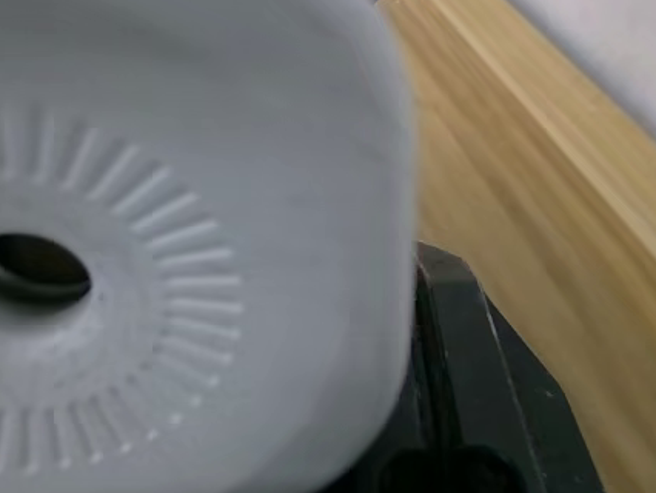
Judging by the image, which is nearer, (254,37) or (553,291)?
(254,37)

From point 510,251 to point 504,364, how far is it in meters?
0.315

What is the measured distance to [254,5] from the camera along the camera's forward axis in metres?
0.047

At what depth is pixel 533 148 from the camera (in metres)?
0.410

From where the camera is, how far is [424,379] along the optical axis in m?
0.067

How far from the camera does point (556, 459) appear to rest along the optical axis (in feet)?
0.200

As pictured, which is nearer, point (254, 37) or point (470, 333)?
point (254, 37)

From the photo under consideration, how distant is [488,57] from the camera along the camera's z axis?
1.578 ft

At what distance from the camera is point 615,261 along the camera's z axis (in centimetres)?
34.2

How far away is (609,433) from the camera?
29.0 cm

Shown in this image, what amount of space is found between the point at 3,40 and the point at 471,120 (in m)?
0.427

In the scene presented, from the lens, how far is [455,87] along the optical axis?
1.548 feet

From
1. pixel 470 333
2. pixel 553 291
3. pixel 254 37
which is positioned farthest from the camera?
pixel 553 291

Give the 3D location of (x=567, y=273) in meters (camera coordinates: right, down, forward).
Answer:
(0.141, 0.016, 0.347)

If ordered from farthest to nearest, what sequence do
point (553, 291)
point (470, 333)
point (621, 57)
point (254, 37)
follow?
point (621, 57) > point (553, 291) > point (470, 333) > point (254, 37)

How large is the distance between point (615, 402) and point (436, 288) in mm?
267

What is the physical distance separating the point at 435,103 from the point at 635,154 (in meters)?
0.154

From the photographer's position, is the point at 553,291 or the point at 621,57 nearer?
the point at 553,291

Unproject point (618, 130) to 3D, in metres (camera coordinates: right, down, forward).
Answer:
(0.201, -0.080, 0.397)

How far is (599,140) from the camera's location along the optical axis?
397 millimetres

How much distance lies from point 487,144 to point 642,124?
4.96 inches

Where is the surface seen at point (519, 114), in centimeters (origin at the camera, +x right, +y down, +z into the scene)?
(14.3, -9.7, 43.2)
